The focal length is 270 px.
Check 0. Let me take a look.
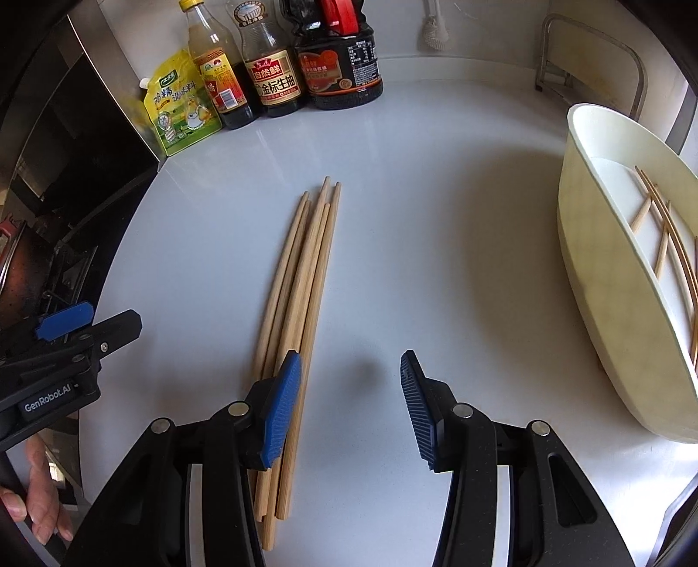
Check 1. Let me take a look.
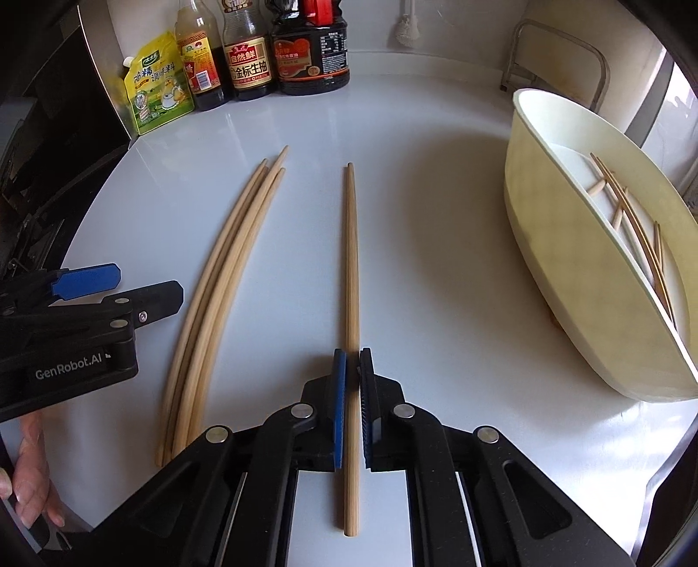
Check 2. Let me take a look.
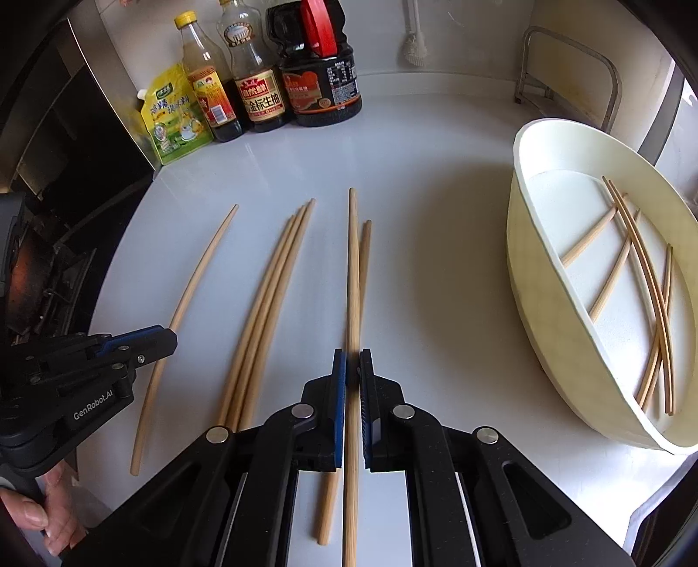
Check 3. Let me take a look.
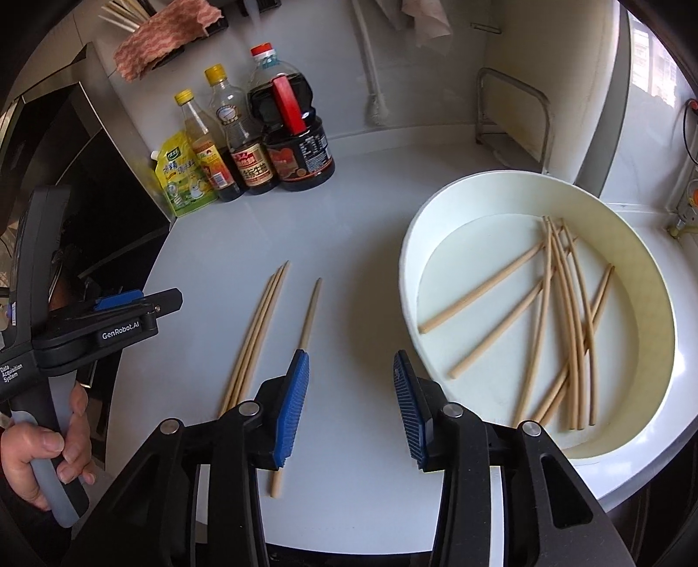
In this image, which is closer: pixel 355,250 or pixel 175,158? pixel 355,250
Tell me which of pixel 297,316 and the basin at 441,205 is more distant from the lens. pixel 297,316
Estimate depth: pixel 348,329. 26.9 cm
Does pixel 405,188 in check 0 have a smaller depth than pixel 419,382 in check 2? no
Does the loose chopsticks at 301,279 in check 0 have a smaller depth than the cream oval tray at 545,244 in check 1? no
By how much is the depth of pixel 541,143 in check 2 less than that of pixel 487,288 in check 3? 7.2 cm
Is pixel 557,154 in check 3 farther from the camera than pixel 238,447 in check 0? yes
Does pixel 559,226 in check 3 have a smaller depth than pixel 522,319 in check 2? no
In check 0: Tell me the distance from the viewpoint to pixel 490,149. 20.4 cm
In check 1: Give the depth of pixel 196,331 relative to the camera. 13.6 cm
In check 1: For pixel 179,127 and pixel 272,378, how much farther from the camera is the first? 15.5 cm
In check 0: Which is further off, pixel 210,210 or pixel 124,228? pixel 124,228
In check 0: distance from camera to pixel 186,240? 22.2 cm
